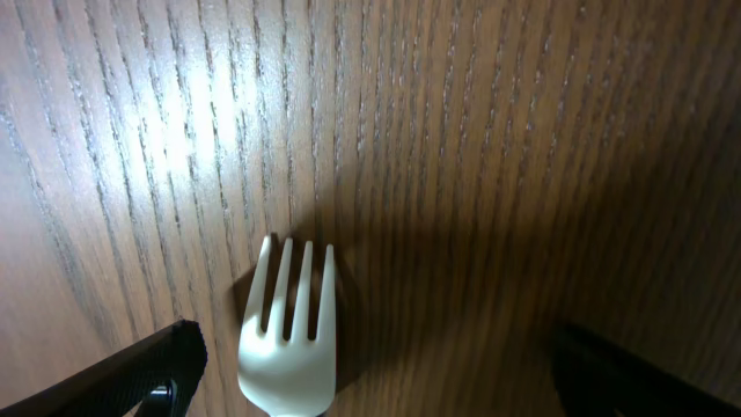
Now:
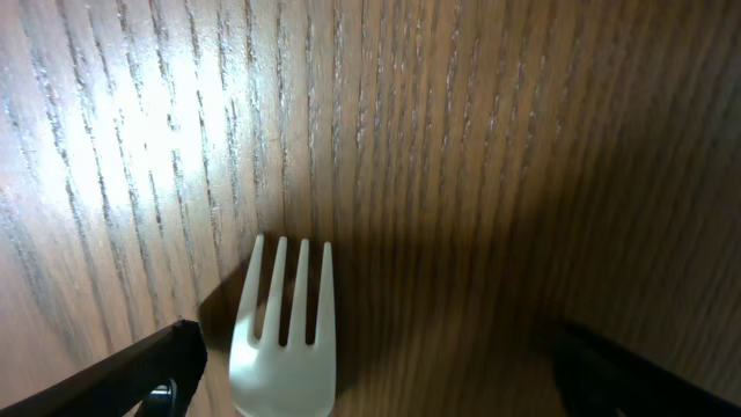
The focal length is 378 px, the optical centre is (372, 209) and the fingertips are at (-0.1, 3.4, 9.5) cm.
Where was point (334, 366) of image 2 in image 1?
[334, 363]
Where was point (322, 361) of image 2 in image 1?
[323, 358]
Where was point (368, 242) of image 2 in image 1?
[368, 245]
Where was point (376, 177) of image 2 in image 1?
[376, 185]
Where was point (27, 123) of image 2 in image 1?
[64, 130]
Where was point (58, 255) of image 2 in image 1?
[90, 248]
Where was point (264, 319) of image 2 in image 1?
[270, 315]
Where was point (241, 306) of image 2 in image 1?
[249, 302]
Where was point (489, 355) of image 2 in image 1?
[485, 355]
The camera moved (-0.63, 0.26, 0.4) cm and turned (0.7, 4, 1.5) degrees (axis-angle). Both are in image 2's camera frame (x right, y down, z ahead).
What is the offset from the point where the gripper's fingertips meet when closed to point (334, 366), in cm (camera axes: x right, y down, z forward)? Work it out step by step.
Match in image 1: (334, 363)
Lens distortion: small
Without the rotation = (334, 363) rotated by (-0.7, -4, -1.5) degrees = (311, 371)
Disparity in x = 311 − 334 = -23 px
Pixels from centre = 311 − 372 = -61 px
Depth = (focal length × move right − pixels from centre × move ahead) / disparity = (378 × (-0.63) − (-61) × 0.4) / (-23) = (-238.14 − (-24.4)) / (-23) = -213.74 / (-23) = 9.3 cm
Right of the camera = (x − centre x) × depth / focal length = (334 − 372) × 9.3 / 378 = -0.9 cm
Down from the camera = (y − centre y) × depth / focal length = (366 − 209) × 9.3 / 378 = 3.9 cm
Offset = (right, down, depth) − fingertips = (-0.9, 3.9, 9.3) − (-0.1, 3.4, 9.5) = (-0.8, 0.5, -0.2) cm
Between the fingers? yes
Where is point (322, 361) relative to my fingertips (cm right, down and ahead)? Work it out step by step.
Match in image 1: (323, 358)
Lens distortion: small
Without the rotation = (323, 358) rotated by (-0.7, -4, -1.5) degrees = (300, 367)
Disparity in x = 300 − 322 = -22 px
Pixels from centre = 300 − 372 = -72 px
Depth = (focal length × move right − pixels from centre × move ahead) / disparity = (378 × (-0.63) − (-72) × 0.4) / (-22) = (-238.14 − (-28.8)) / (-22) = -209.34 / (-22) = 9.5 cm
Right of the camera = (x − centre x) × depth / focal length = (322 − 372) × 9.5 / 378 = -1.3 cm
Down from the camera = (y − centre y) × depth / focal length = (361 − 209) × 9.5 / 378 = 3.8 cm
Offset = (right, down, depth) − fingertips = (-1.3, 3.8, 9.5) − (-0.1, 3.4, 9.5) = (-1.2, 0.4, 0.0) cm
Between the fingers? yes
